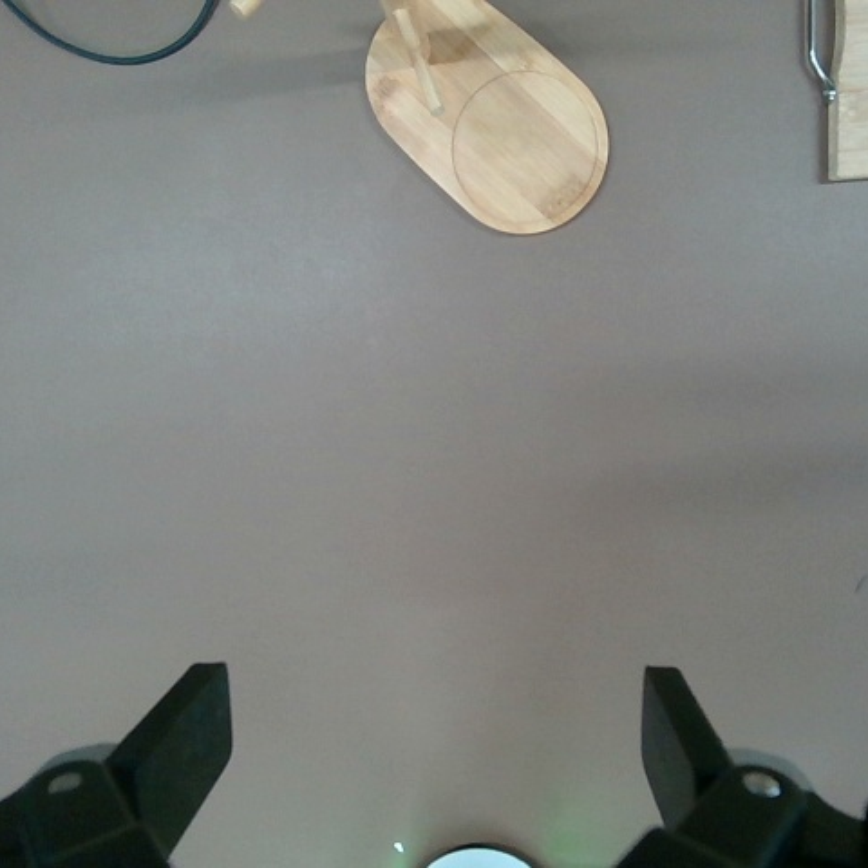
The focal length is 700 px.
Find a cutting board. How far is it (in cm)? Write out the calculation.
Position in the image: (516, 149)
Opposite edges: (429, 174), (544, 49)
Apparent size = sqrt((544 - 429)^2 + (174 - 49)^2) = 170 px
Physical size ≈ 13.5 cm
Distance = focal length * physical size / apparent size = 700 * 13.5 / 170 = 55.6 cm
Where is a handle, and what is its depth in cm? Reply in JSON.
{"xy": [829, 91], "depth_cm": 56.0}
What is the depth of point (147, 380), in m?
0.63
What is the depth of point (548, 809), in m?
0.70
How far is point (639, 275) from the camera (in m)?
0.60
